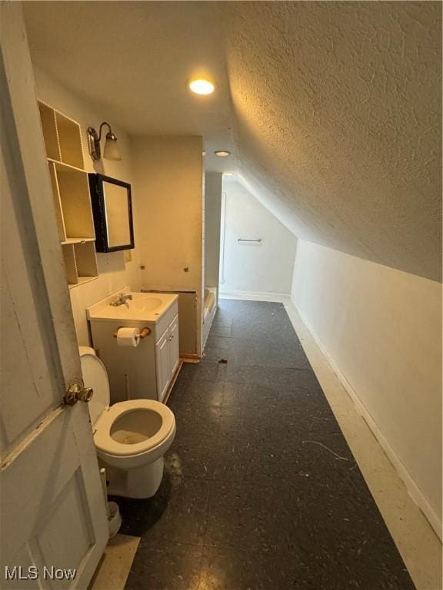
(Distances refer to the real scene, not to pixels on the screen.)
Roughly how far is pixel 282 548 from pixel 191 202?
241 cm

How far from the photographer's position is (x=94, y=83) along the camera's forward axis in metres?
1.30

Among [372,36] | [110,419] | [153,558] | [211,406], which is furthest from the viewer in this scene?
[211,406]

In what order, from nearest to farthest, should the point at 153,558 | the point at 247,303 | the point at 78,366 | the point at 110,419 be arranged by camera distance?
the point at 78,366 < the point at 153,558 < the point at 110,419 < the point at 247,303

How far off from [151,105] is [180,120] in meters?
0.26

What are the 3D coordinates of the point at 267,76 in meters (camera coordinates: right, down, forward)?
(0.16, -0.77, 0.84)

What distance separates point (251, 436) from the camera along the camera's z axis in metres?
1.73

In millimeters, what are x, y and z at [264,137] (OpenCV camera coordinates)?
(241, -893, 1349)

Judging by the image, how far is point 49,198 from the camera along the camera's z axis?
2.08 ft

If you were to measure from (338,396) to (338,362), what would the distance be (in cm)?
41

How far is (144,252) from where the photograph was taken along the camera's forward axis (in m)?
2.40

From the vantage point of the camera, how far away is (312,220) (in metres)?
2.20

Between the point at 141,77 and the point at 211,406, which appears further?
the point at 211,406

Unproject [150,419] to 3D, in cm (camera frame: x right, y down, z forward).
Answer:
(-43, 76, 145)

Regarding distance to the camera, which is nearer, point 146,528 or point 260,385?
point 146,528

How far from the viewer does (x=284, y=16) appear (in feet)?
1.92

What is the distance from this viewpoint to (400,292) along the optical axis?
157 cm

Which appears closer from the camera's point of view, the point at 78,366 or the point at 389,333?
the point at 78,366

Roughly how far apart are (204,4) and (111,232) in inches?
52.3

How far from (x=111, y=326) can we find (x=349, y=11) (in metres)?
1.76

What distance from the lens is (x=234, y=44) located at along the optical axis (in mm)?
881

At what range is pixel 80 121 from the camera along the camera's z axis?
4.92ft

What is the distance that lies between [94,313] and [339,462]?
193 cm
